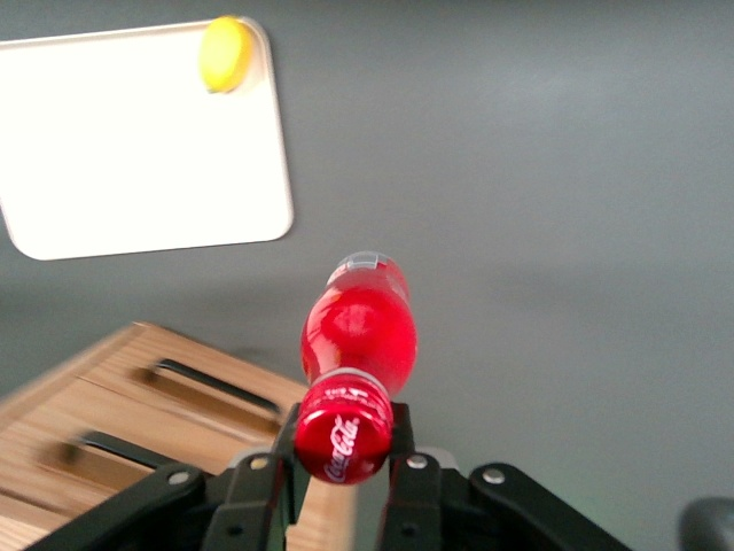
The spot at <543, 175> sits 52.2 cm from the camera.
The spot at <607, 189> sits 52.7 cm from the camera.
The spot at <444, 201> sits 53.1 cm from the camera.
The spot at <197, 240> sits 54.3 cm from the camera.
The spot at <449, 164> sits 51.9 cm from the camera.
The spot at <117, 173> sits 52.0 cm from the camera.
